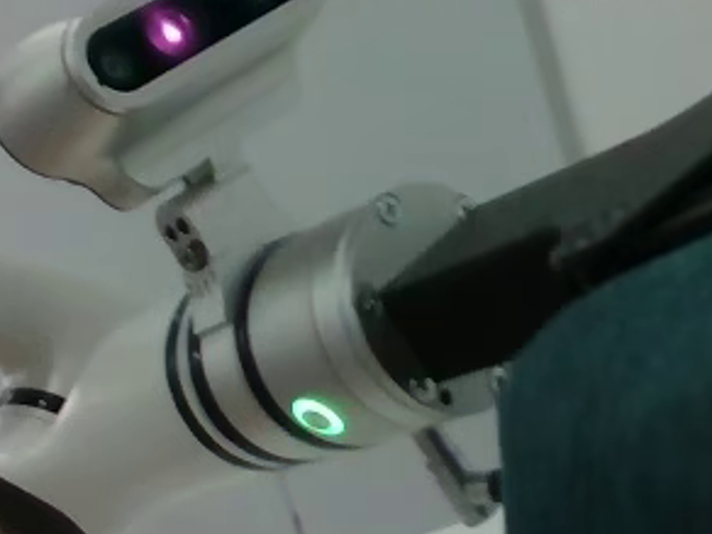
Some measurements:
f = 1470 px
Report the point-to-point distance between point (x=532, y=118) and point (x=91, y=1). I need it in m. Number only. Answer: 0.362
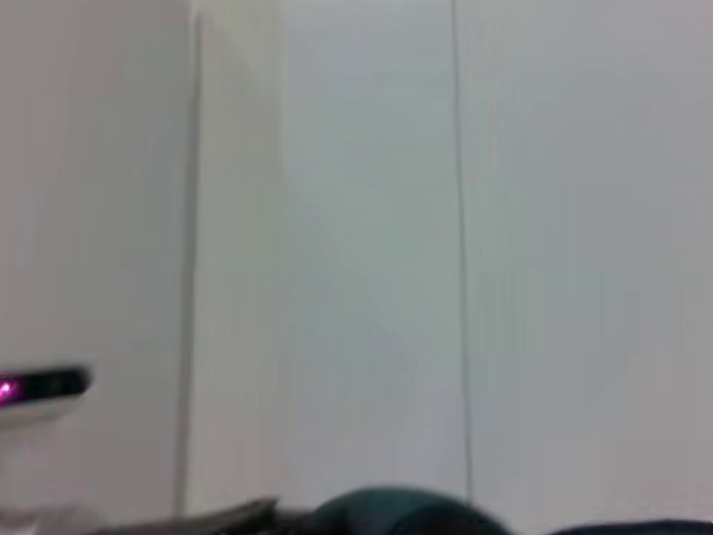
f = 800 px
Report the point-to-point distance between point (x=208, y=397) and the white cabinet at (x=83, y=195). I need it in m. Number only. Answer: 0.351
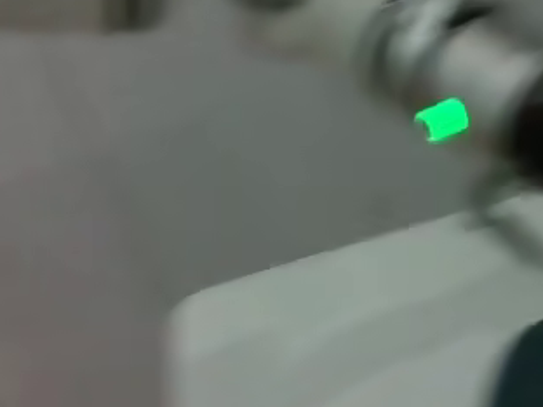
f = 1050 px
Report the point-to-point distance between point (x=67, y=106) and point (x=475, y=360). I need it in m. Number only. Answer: 0.785
